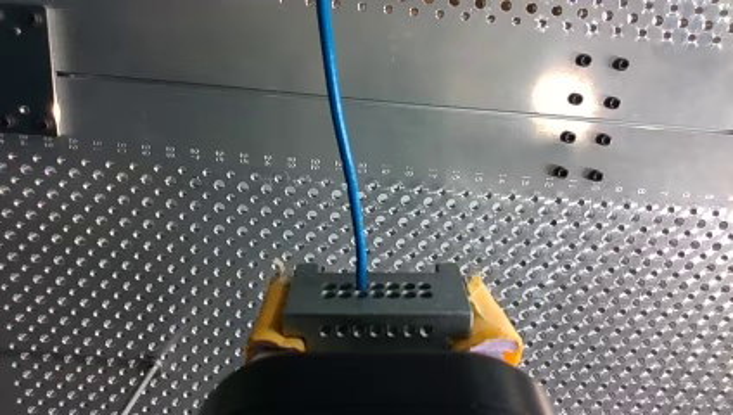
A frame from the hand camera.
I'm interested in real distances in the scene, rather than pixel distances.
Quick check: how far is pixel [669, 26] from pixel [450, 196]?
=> ~0.214 m
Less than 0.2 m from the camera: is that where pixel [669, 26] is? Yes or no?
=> No.
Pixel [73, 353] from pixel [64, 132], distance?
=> roughly 0.208 m
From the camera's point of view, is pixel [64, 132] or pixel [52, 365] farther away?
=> Pixel [52, 365] is further.
